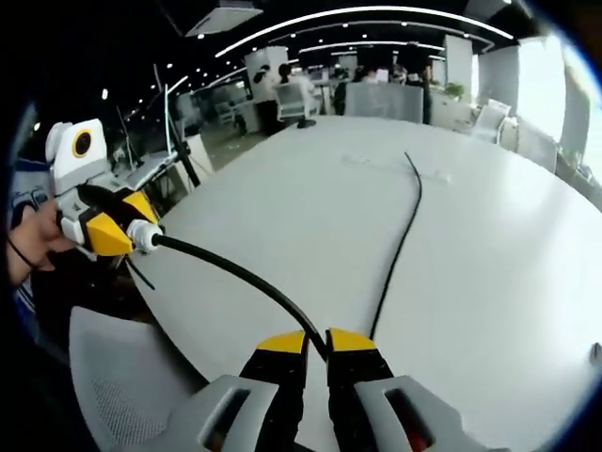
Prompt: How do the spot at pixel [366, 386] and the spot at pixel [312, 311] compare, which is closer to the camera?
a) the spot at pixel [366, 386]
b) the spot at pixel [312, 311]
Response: a) the spot at pixel [366, 386]

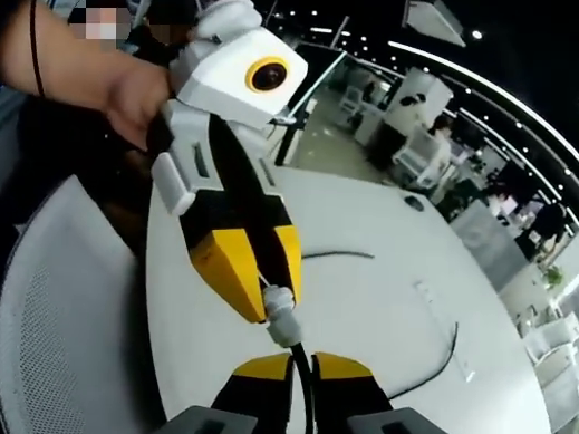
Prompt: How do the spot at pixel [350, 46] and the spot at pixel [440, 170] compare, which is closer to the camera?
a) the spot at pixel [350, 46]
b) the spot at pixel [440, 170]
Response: b) the spot at pixel [440, 170]

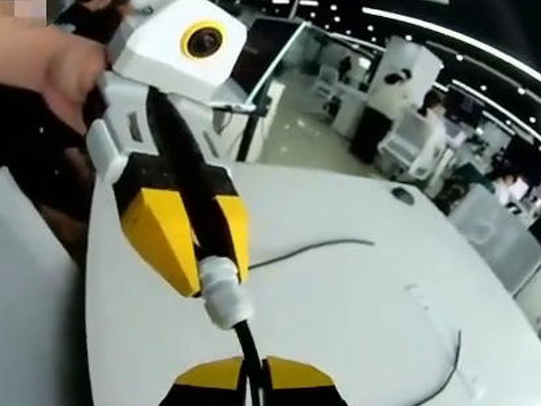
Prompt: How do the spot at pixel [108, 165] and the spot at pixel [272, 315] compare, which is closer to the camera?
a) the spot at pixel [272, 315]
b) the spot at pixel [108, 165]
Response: b) the spot at pixel [108, 165]

